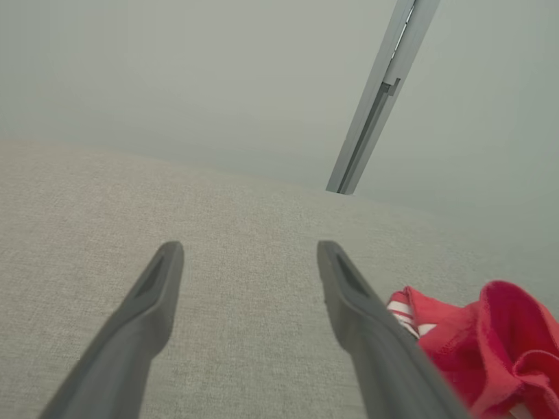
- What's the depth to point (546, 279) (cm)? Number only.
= 39.3
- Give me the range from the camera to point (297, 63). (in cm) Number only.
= 63.0
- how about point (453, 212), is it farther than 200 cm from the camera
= No
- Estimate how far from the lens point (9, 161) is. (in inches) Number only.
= 13.0
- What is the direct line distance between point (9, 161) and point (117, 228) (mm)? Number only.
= 176
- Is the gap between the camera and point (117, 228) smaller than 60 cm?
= Yes
